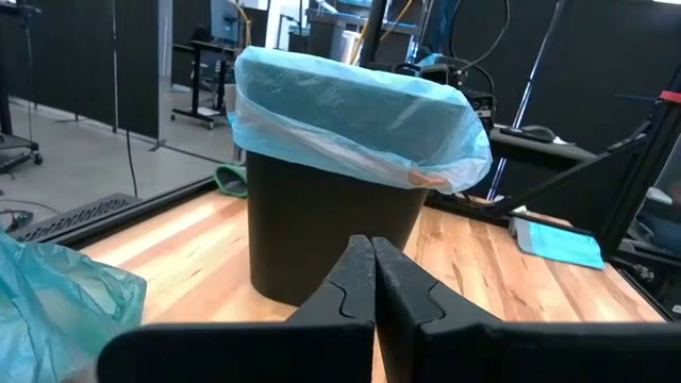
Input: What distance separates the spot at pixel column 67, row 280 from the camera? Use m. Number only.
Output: 0.236
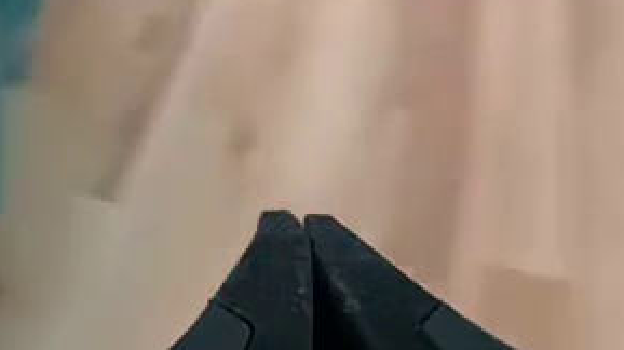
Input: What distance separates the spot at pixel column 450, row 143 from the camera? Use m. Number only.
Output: 0.389
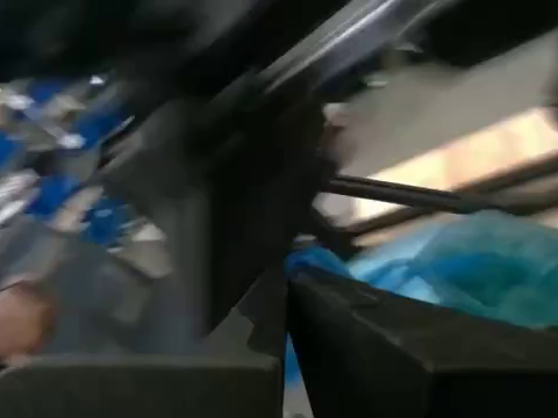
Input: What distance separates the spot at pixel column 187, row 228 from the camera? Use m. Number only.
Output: 0.091
